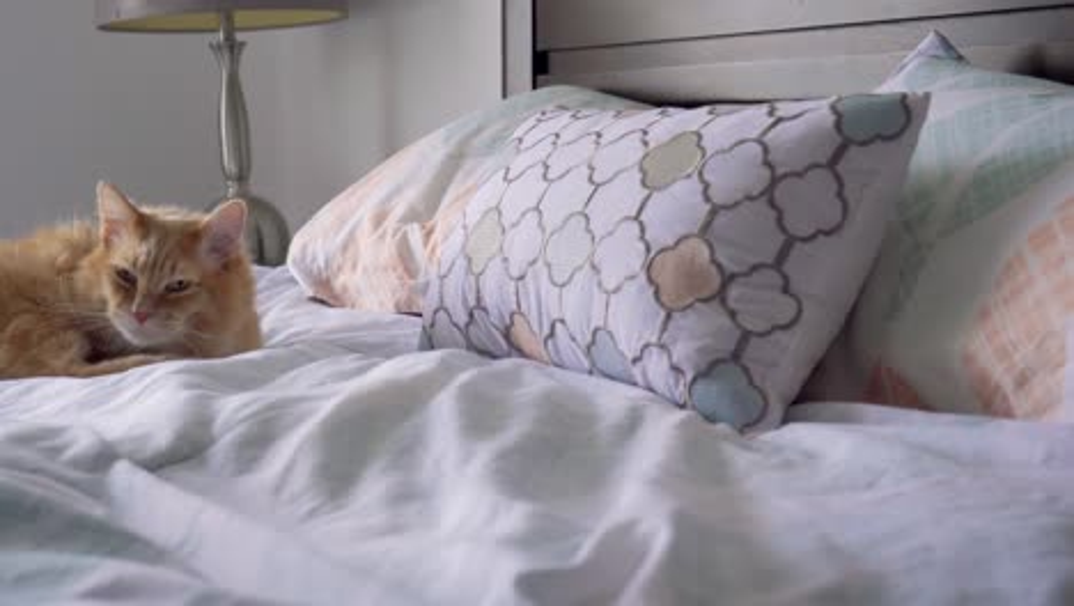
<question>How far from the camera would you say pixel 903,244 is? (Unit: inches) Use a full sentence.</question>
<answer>The depth of pixel 903,244 is 60.3 inches.</answer>
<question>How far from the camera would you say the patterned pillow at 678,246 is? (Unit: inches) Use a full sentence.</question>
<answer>The depth of the patterned pillow at 678,246 is 59.7 inches.</answer>
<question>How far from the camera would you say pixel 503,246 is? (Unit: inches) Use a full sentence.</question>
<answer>The depth of pixel 503,246 is 66.1 inches.</answer>
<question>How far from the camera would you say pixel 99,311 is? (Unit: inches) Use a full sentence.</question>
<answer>The depth of pixel 99,311 is 69.7 inches.</answer>
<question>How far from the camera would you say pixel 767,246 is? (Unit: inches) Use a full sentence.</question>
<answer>The depth of pixel 767,246 is 58.9 inches.</answer>
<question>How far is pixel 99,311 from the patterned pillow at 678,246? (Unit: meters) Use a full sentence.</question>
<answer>The patterned pillow at 678,246 lies at a distance from pixel 99,311 of about 0.630 meters.</answer>
